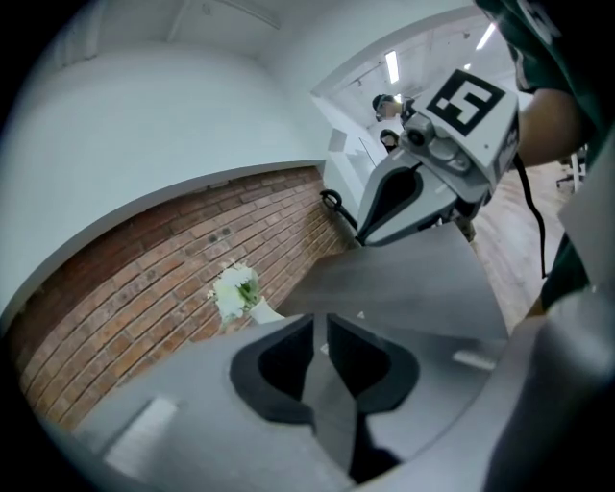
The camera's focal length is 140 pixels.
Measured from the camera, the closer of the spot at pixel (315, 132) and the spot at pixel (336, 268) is the spot at pixel (336, 268).
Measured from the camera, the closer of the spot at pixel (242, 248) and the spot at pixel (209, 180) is the spot at pixel (209, 180).
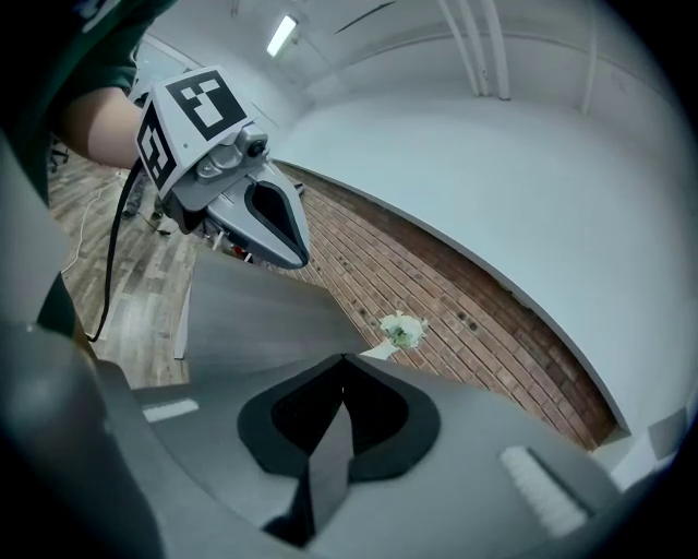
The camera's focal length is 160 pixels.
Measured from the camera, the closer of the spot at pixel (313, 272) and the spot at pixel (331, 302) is the spot at pixel (331, 302).
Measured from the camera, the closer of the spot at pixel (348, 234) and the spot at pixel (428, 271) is the spot at pixel (428, 271).
